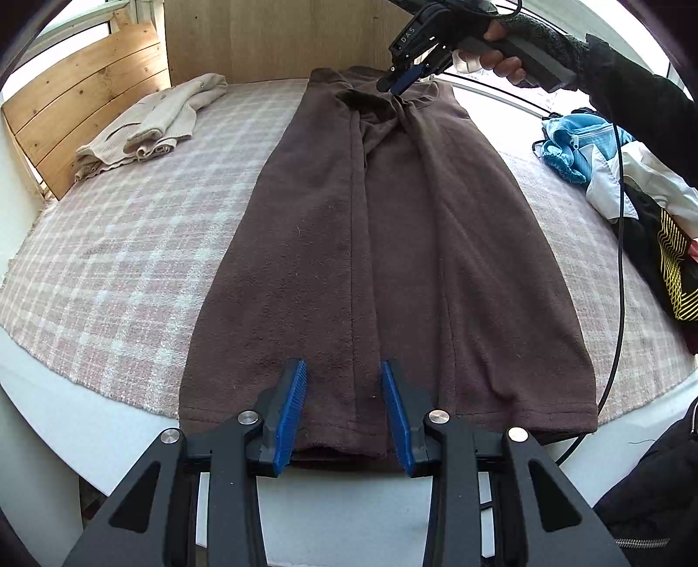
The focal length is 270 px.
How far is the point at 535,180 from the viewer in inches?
9.75

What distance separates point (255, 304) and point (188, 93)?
1.332 feet

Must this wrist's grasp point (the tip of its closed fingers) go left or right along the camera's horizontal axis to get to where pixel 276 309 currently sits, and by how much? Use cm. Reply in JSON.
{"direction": "left", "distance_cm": 3.4}

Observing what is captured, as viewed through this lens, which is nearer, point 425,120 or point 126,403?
point 126,403

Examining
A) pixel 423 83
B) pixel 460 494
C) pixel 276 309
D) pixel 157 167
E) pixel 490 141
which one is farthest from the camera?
pixel 423 83

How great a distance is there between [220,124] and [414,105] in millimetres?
263

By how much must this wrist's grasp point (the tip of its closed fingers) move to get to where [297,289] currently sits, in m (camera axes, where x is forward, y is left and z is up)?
(0.005, 0.025, 0.038)

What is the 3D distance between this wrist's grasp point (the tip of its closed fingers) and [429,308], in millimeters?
57

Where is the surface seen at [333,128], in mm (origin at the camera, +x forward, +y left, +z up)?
(231, 13, 168)

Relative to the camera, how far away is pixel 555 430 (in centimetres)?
9.2

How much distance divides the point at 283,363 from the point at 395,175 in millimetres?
177

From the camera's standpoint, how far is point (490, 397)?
0.11 metres

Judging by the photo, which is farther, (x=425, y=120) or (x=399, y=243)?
(x=425, y=120)

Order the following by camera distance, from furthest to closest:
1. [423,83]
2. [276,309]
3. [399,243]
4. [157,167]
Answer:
[423,83] → [157,167] → [399,243] → [276,309]

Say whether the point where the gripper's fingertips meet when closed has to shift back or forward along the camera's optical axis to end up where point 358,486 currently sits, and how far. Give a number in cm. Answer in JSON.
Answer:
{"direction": "back", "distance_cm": 2.6}

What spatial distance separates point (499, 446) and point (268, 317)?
4.43 inches

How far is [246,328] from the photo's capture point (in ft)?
0.41

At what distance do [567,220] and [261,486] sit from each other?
1.176ft

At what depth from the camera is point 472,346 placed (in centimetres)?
12.7

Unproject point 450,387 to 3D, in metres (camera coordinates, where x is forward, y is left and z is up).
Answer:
(0.118, -0.051, -0.045)

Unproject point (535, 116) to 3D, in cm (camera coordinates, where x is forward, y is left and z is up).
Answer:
(44.3, -49.5, 46.6)

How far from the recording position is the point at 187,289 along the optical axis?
155 millimetres

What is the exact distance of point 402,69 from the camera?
0.24m

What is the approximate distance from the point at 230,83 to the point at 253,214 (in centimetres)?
49.7

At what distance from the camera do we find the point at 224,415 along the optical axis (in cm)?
10.2

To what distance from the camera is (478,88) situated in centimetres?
44.0

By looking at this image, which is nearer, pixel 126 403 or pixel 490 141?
pixel 126 403
